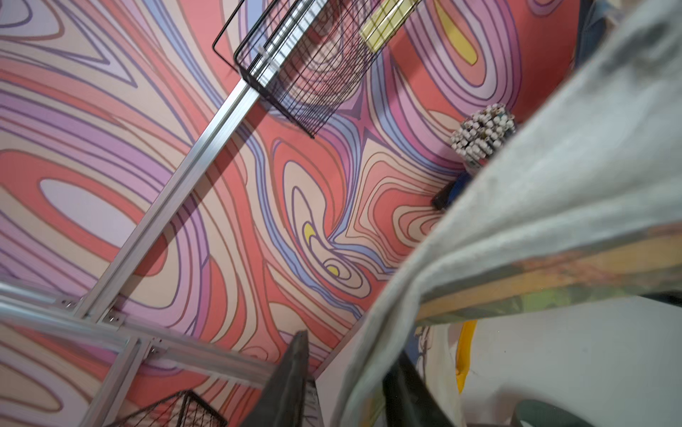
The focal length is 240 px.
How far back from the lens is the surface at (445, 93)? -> Somewhere near 46.7 cm.
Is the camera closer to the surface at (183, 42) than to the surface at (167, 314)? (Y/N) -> Y
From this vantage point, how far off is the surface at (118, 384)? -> Looks like 34.7 cm.
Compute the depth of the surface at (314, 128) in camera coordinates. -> 41.9 cm from the camera.
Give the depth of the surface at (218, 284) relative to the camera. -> 45.5 cm from the camera.
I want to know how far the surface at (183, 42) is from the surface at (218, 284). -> approx 37.1 cm
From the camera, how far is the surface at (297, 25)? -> 32.3 cm, roughly.
